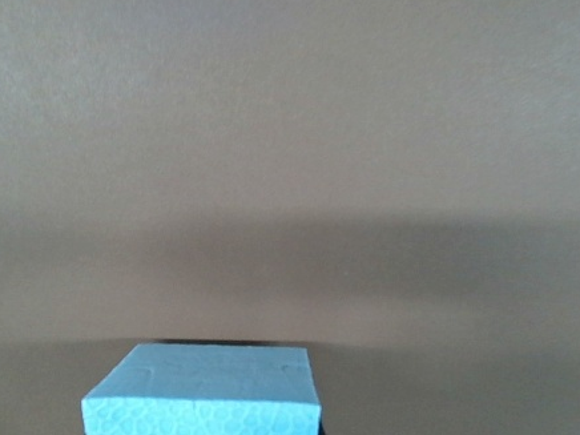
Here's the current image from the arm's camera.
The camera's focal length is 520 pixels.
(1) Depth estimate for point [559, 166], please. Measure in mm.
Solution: about 197 millimeters
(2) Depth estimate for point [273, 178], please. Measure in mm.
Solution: about 188 millimeters
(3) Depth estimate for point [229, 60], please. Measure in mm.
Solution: about 182 millimeters
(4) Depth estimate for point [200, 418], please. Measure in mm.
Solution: about 121 millimeters
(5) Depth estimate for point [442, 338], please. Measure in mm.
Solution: about 201 millimeters
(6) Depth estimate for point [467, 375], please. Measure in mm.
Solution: about 203 millimeters
